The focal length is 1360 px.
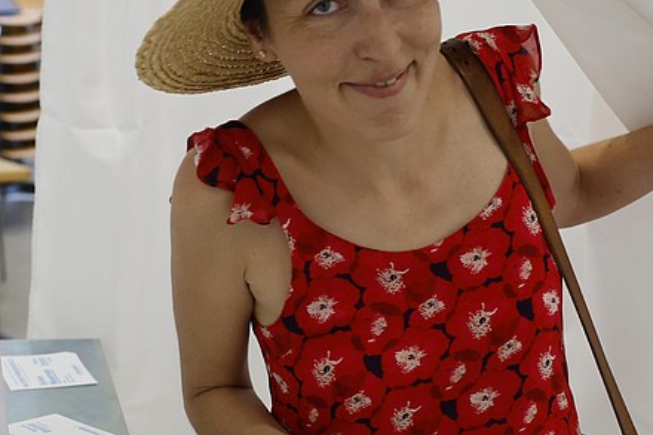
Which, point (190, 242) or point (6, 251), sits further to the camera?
point (6, 251)

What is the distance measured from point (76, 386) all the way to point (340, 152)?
1.87ft

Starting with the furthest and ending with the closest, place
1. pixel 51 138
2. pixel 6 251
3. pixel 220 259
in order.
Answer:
pixel 6 251, pixel 51 138, pixel 220 259

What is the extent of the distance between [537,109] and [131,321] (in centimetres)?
79

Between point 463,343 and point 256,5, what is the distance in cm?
43

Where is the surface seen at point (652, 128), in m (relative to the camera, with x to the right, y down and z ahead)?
(0.40, -0.11, 1.67)

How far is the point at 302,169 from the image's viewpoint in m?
1.52

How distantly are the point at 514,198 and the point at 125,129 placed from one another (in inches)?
28.3

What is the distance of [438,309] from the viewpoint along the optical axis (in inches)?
58.1

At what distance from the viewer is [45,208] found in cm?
204

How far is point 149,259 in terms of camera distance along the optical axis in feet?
6.80

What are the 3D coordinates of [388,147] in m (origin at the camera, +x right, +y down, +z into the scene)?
(0.07, -0.08, 1.54)

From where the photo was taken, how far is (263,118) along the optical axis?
155 cm

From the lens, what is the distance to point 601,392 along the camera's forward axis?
2164 millimetres

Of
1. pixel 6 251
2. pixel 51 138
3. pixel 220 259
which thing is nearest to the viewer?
pixel 220 259

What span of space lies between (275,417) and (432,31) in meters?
0.49

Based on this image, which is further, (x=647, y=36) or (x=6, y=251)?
(x=6, y=251)

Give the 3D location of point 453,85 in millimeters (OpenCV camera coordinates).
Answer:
(150, -157, 1602)

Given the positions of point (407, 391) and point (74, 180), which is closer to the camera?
point (407, 391)

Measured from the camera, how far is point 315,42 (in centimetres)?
138

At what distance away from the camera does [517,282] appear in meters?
1.51

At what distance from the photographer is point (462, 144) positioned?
1562 millimetres

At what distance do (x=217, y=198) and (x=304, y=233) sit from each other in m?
0.10
